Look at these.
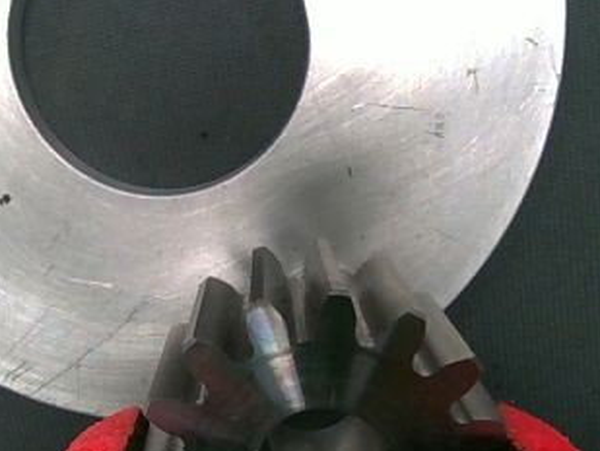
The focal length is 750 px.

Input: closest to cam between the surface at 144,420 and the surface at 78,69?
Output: The surface at 144,420 is closer to the camera.
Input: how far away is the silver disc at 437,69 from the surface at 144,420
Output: It's about 3.1 in.
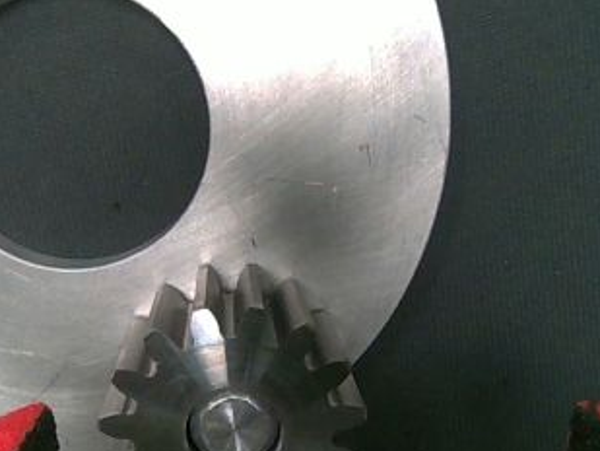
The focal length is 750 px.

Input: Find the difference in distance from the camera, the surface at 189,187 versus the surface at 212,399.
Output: The surface at 189,187 is 1.3 in farther back.
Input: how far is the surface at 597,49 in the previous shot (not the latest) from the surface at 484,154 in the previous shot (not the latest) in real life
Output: It comes to 1.1 in.
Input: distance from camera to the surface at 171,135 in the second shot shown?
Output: 5.4 in from the camera.
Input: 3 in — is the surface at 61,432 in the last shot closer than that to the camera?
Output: No
